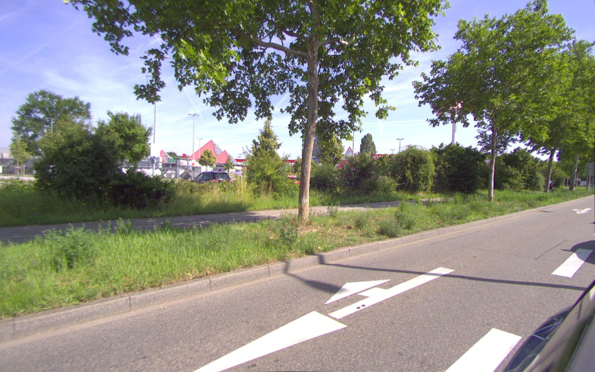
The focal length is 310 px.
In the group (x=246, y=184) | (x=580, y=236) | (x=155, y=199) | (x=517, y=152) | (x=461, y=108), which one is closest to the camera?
(x=580, y=236)

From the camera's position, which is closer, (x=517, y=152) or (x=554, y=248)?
(x=554, y=248)

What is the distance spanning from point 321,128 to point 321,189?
8757 millimetres

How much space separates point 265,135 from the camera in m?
25.9

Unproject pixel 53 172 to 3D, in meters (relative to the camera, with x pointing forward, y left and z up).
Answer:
(11.36, 8.88, 0.35)

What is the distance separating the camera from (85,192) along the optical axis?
11.7 m

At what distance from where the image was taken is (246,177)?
16149 millimetres

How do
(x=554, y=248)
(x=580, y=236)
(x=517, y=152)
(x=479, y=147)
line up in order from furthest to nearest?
(x=517, y=152) → (x=479, y=147) → (x=580, y=236) → (x=554, y=248)

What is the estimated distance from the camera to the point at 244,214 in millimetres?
12554

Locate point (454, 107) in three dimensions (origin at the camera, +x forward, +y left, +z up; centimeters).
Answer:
(1890, -991, 443)

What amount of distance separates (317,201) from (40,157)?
12060mm

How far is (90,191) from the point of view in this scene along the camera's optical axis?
11789 mm

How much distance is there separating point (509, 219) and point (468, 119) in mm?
9793

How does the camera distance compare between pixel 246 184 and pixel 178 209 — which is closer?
pixel 178 209

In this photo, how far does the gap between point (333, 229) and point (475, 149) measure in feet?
97.5

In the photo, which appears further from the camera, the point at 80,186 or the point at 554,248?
the point at 80,186

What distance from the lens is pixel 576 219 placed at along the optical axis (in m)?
12.3

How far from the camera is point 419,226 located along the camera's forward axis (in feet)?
29.1

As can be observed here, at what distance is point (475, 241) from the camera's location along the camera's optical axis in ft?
25.5

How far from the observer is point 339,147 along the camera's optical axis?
2985 centimetres

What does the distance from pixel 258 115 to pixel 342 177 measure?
42.0 ft

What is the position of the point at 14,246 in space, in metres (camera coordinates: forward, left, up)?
(5.80, 5.25, -1.16)

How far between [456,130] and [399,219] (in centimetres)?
7840
